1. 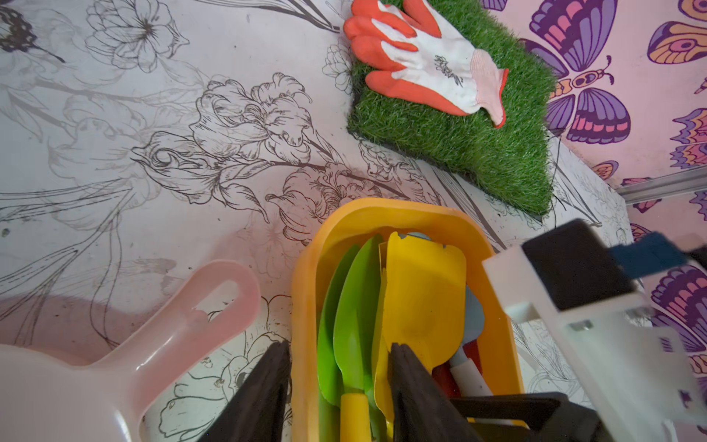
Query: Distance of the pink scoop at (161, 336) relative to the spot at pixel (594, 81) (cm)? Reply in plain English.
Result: About 64.2 centimetres apart.
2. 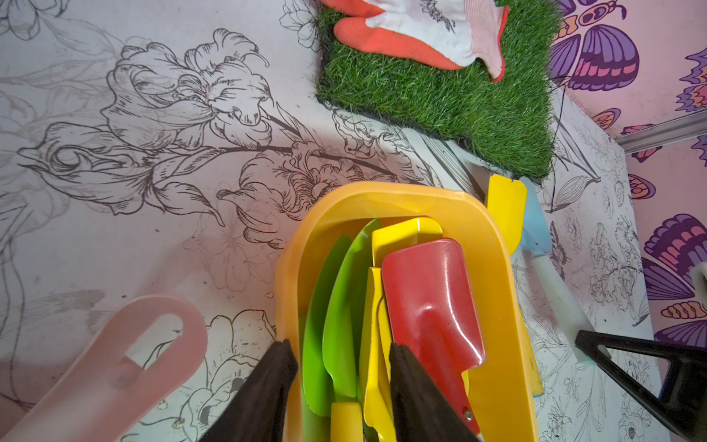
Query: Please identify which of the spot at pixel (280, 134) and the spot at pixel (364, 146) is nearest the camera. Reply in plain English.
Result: The spot at pixel (280, 134) is the nearer one.
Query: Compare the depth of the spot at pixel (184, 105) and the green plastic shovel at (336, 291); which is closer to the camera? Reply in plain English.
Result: That would be the green plastic shovel at (336, 291).
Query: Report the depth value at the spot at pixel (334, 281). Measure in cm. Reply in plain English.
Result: It's 12.8 centimetres away.
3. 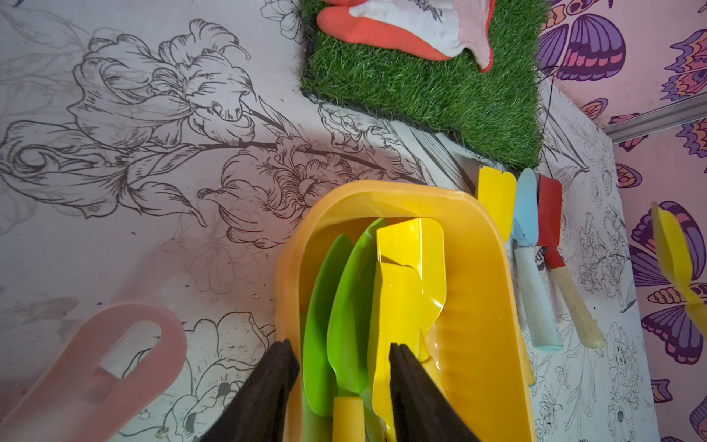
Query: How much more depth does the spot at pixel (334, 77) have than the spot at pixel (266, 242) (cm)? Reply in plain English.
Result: Around 2.8 centimetres, I think.
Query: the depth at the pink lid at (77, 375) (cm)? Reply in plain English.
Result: 10.4 centimetres from the camera.
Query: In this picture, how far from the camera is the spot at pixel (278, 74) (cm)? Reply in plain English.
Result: Looks like 18.3 centimetres.
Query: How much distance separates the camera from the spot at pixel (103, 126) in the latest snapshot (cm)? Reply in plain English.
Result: The depth is 13.0 centimetres.
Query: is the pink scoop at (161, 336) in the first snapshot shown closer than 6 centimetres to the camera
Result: no
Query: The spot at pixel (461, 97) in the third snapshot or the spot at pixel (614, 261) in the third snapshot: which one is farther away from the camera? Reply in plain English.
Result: The spot at pixel (614, 261) in the third snapshot is the farther one.
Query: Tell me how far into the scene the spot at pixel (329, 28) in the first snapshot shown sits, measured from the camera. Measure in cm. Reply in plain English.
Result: It's about 25.9 centimetres away.
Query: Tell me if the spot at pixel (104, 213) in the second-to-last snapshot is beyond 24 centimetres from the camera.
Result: no
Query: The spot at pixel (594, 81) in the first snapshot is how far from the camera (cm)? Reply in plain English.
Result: About 41.3 centimetres.
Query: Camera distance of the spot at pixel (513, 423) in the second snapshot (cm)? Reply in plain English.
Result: 15.5 centimetres from the camera.
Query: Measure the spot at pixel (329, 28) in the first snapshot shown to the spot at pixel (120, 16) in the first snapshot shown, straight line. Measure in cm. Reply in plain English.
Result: 17.3 centimetres
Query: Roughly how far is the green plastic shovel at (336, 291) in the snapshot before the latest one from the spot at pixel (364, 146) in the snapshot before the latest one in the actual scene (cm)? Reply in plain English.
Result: Estimated: 12.9 centimetres.
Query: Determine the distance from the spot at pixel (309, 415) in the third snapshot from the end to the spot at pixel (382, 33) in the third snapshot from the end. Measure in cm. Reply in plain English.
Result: Estimated: 26.2 centimetres.
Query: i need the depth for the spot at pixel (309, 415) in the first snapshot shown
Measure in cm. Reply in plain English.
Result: Roughly 10.4 centimetres from the viewpoint.
